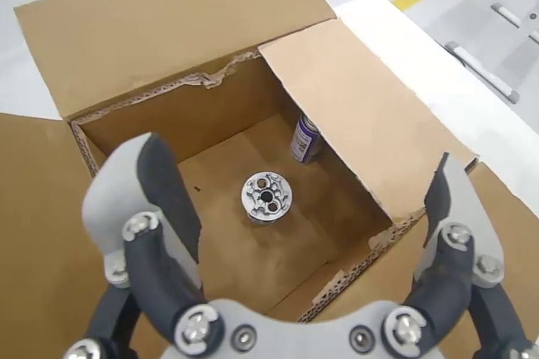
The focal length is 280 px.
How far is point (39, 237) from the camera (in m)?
0.158
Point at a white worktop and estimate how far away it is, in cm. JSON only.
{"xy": [478, 106], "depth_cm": 55.1}
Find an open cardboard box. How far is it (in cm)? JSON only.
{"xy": [177, 23], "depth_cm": 27.9}
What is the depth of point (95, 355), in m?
0.064
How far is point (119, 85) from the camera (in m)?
0.244
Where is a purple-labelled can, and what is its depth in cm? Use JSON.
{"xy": [307, 137], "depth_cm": 34.7}
